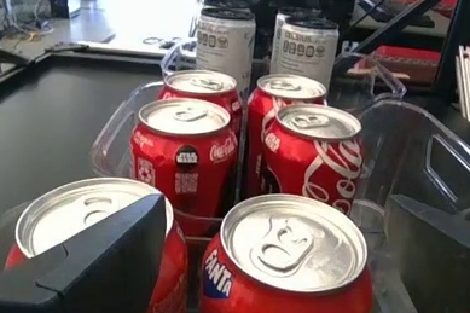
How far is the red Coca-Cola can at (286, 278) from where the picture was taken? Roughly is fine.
0.13 meters
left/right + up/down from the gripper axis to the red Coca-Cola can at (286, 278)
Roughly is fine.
right 0.00 meters and down 0.03 meters
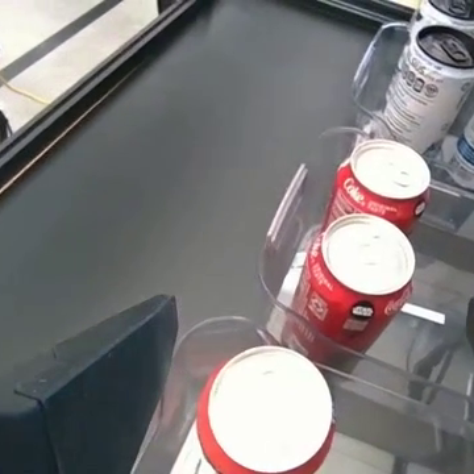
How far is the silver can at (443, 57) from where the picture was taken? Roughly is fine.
0.31 meters
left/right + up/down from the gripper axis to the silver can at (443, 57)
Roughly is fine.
right 0.10 meters and up 0.08 meters
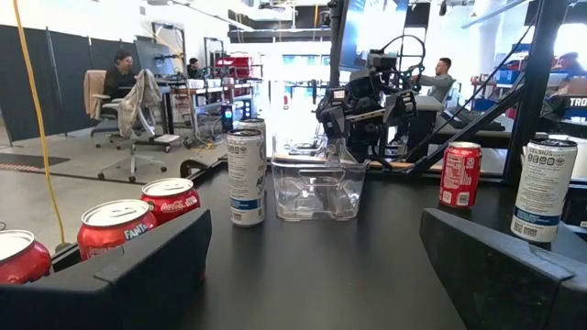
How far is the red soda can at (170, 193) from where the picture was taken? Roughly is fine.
0.32 meters
